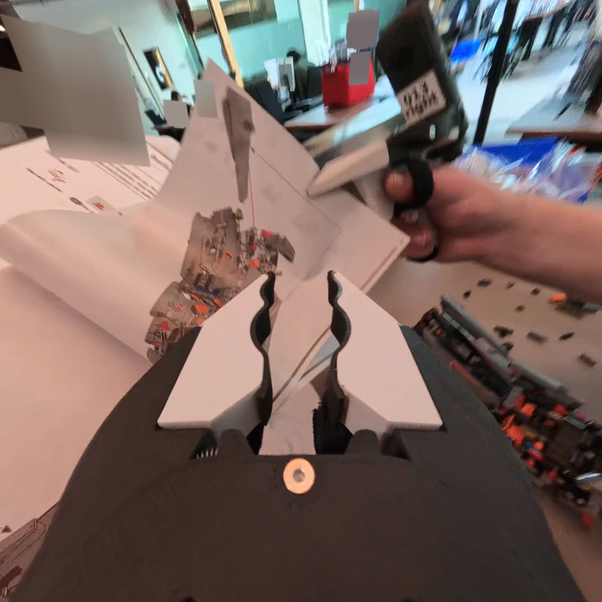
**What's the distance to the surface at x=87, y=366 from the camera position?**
16.1 cm.

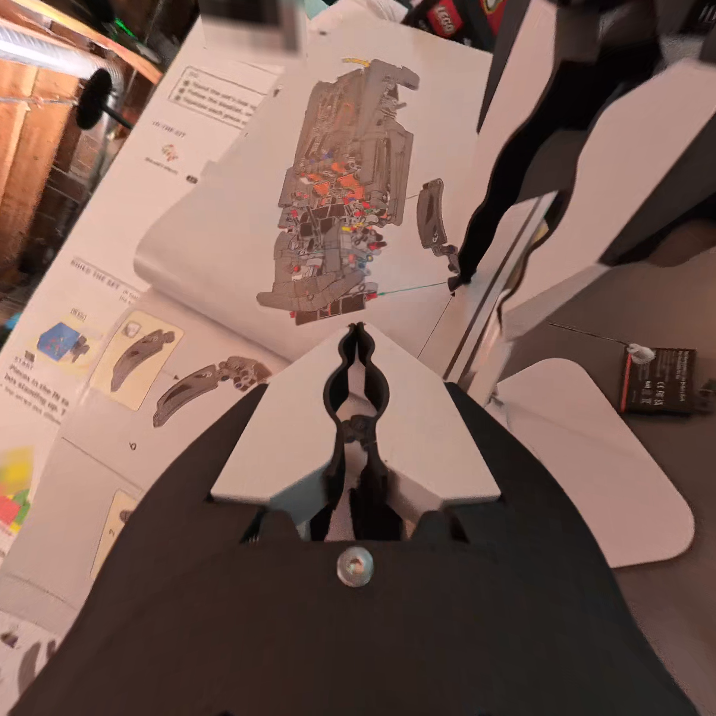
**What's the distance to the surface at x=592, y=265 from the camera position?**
8.7 cm.

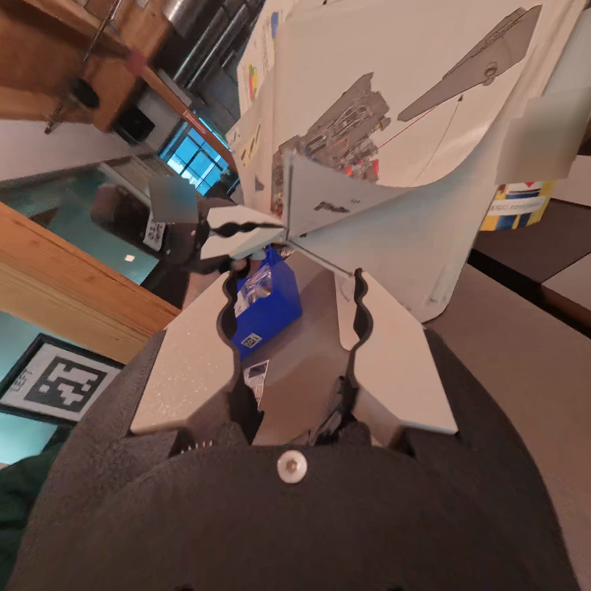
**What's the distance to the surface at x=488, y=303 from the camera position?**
28.4 cm.

